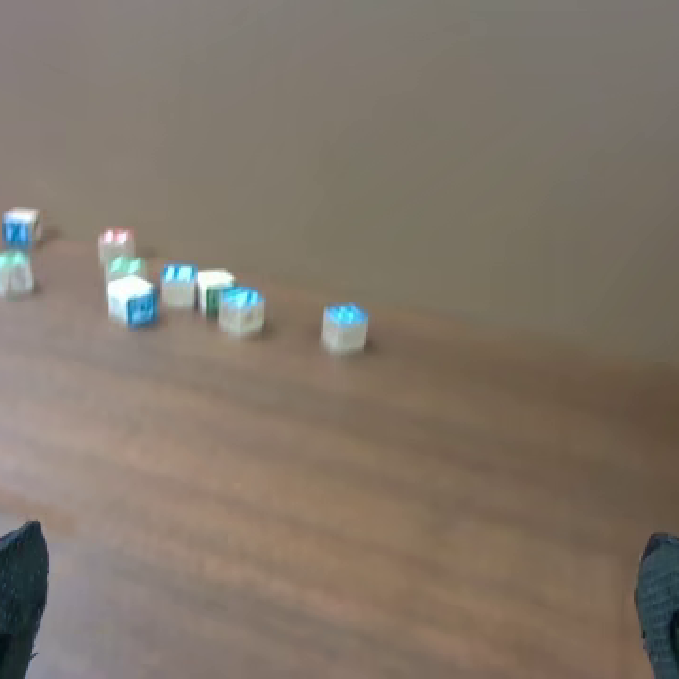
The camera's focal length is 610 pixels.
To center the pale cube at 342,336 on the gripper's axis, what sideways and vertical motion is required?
Left: 0.4 centimetres, then down: 15.0 centimetres.
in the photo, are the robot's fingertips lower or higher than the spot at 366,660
Higher.
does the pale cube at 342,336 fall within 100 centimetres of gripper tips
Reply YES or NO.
YES.
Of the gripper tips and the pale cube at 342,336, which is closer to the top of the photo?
The pale cube at 342,336.
